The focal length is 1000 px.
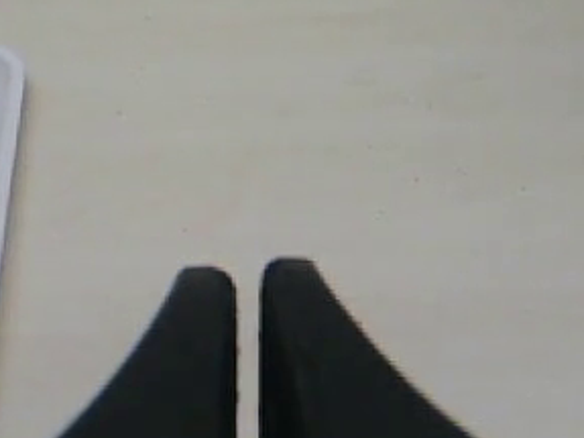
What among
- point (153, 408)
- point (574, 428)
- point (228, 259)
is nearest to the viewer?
point (153, 408)

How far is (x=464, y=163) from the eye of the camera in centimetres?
45.8

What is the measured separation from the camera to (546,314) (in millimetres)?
390

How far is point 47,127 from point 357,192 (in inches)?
5.88

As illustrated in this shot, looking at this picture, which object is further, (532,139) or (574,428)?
(532,139)

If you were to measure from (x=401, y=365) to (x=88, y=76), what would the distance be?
0.759ft

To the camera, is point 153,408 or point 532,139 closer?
point 153,408

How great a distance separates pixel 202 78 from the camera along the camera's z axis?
50.4 cm

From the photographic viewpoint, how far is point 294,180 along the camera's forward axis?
17.49 inches

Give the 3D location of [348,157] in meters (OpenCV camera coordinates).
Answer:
(0.026, -0.028, 0.459)

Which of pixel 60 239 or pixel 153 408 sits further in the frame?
pixel 60 239

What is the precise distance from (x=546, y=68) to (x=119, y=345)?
27.6 cm

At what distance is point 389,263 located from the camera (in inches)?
16.00

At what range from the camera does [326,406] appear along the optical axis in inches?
3.32

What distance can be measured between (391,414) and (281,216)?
13.47 inches

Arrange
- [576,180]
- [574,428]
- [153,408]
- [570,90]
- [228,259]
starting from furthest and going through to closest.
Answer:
[570,90] > [576,180] > [228,259] > [574,428] > [153,408]

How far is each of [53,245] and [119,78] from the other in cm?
12.7

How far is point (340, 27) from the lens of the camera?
54.9 centimetres

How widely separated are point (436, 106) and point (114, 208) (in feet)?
0.553

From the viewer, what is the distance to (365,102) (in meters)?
0.492

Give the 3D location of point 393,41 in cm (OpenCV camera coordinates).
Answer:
(5.5, -9.5, 53.9)

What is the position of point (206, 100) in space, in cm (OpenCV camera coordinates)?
(-4.2, -5.8, 48.8)

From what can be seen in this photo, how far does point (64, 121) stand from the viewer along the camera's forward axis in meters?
0.472
